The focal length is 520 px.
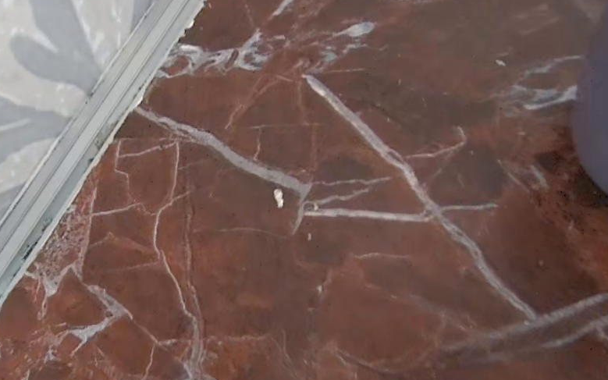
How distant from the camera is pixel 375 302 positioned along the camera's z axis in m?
0.222

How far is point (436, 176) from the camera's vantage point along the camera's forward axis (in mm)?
247

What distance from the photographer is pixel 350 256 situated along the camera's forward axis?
0.233 meters

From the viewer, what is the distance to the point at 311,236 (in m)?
0.238

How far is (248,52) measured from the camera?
29.3 centimetres

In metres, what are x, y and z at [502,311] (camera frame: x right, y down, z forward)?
(0.070, 0.044, 0.217)

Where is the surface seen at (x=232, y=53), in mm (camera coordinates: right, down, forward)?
(-40, -66, 294)

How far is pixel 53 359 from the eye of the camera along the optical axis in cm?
21.8

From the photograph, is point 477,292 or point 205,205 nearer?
point 477,292

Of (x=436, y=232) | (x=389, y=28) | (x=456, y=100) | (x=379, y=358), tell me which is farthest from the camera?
(x=389, y=28)

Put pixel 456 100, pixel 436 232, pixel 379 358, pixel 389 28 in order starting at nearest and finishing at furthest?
pixel 379 358 → pixel 436 232 → pixel 456 100 → pixel 389 28

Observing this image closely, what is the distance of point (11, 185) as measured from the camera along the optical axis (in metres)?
0.314

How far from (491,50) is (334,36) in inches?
2.67

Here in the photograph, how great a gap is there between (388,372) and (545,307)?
5.8 cm

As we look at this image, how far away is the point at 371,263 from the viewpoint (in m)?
0.231

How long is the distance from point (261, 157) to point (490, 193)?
9.5 cm

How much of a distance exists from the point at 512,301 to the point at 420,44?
0.120 m

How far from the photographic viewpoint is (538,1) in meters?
0.283

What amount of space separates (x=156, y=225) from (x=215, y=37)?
106 millimetres

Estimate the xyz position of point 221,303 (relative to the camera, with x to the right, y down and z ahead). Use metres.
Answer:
(-0.035, 0.046, 0.226)

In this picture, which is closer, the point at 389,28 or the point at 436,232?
the point at 436,232

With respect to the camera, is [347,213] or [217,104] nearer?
[347,213]

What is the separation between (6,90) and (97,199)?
10.1 cm
